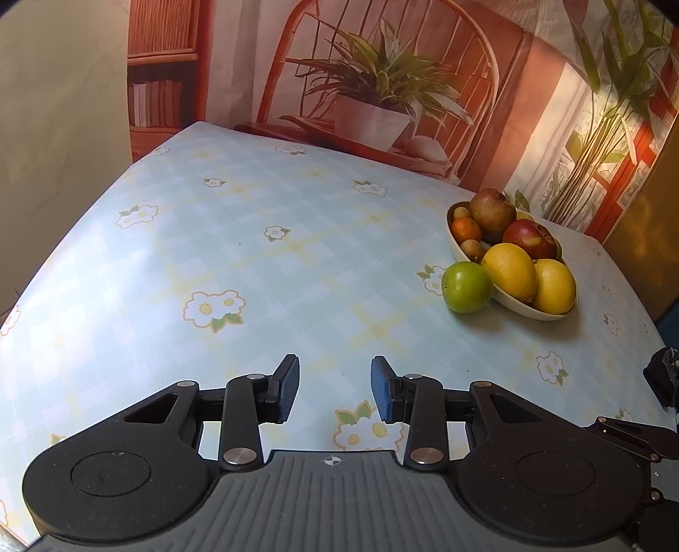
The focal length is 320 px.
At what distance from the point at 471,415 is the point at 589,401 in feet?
0.872

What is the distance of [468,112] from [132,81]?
0.674 meters

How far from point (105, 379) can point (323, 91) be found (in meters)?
0.546

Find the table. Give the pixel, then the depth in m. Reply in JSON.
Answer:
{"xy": [254, 254], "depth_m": 0.266}

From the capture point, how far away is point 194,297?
223mm

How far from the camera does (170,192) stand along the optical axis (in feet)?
1.002

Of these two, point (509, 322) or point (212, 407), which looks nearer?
point (212, 407)

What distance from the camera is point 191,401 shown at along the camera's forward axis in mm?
79

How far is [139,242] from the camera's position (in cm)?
24.6

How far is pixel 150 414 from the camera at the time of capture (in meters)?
0.074

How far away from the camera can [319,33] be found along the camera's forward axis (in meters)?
0.411

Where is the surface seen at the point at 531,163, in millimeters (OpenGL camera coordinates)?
(425, 265, -543)

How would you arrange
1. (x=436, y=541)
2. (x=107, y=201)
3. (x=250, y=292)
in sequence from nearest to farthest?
(x=436, y=541) → (x=250, y=292) → (x=107, y=201)

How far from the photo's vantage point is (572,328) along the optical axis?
296 mm

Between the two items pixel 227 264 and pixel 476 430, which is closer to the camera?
pixel 476 430

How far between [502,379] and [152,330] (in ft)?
0.892

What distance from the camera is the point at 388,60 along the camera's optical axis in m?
0.439

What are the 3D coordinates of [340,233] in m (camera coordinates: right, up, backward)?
(0.007, 0.053, -0.311)
